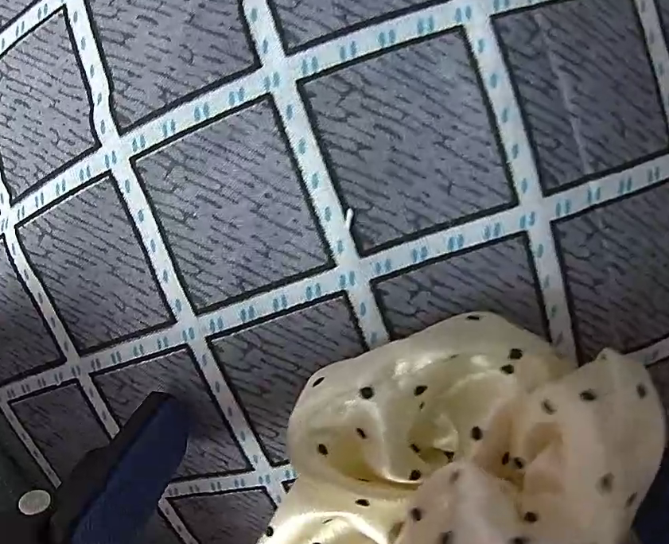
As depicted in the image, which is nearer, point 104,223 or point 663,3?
point 663,3

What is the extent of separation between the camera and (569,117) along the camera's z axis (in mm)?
70

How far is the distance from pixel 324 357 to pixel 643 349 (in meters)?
0.065

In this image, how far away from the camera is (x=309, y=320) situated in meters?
0.087

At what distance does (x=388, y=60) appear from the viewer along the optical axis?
0.232 feet

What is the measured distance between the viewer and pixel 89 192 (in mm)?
83

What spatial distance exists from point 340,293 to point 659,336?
0.066m

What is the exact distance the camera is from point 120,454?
0.271ft

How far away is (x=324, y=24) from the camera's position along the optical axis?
0.070 meters

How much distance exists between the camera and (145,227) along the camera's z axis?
0.084 meters

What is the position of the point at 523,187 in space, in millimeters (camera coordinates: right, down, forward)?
(31, -14, 75)

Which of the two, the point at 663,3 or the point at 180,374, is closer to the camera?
the point at 663,3

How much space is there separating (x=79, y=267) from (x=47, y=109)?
0.032 metres

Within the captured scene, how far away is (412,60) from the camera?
70 mm

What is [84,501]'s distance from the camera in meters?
0.071

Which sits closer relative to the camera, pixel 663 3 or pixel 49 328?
pixel 663 3

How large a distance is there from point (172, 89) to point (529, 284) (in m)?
0.070

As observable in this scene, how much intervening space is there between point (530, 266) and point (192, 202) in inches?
2.35

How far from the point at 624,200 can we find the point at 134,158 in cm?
8.7

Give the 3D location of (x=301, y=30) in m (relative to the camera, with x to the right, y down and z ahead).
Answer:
(-0.006, -0.038, 0.070)

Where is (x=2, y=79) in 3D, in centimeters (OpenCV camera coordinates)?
(-7.0, -3.8, 7.8)
